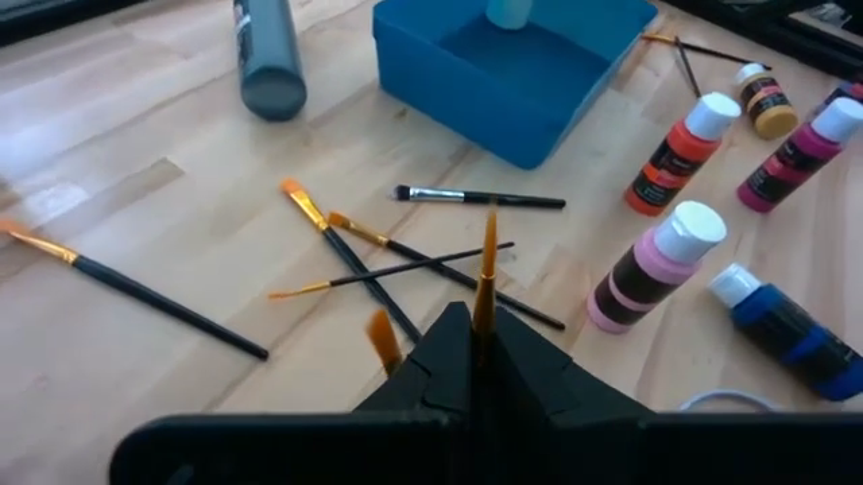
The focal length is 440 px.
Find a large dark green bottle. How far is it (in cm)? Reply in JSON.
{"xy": [271, 69], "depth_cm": 30.9}
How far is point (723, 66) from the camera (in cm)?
54.1
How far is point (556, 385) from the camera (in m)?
0.07
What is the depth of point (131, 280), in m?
0.23
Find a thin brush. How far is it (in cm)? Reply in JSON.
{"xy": [372, 275], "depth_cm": 26.8}
